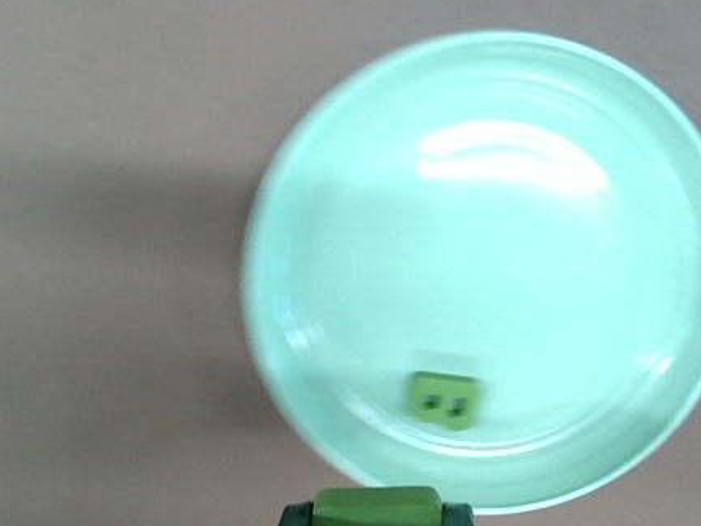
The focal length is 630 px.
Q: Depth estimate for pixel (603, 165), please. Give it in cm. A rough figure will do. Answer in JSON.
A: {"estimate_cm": 26}
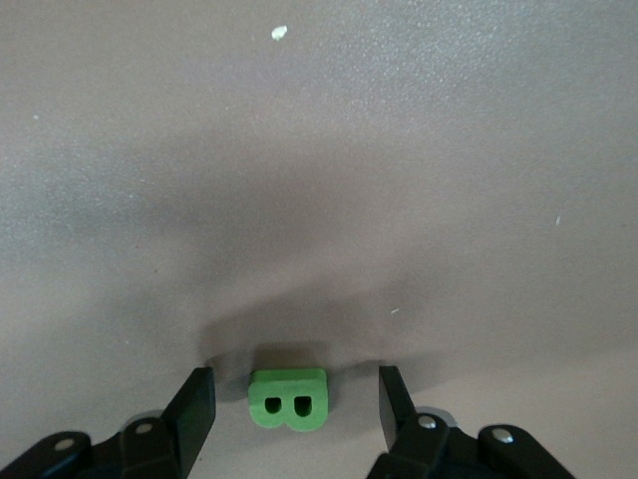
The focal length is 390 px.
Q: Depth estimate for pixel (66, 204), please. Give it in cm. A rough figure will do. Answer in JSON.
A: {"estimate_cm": 13}
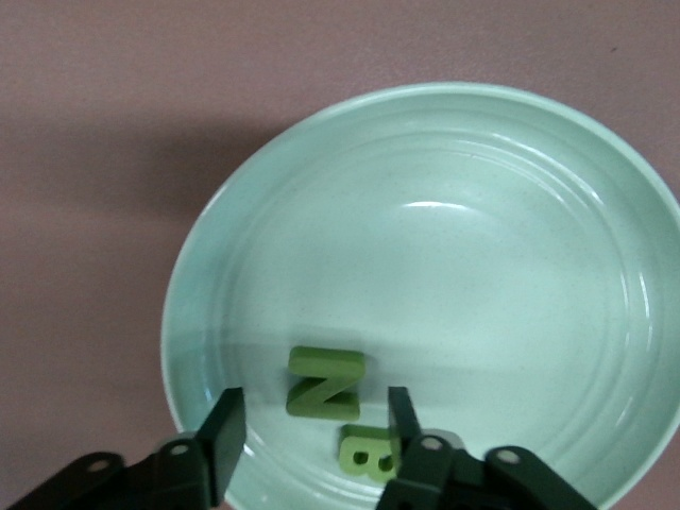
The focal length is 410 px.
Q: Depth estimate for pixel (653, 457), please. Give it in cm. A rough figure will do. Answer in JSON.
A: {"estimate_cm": 16}
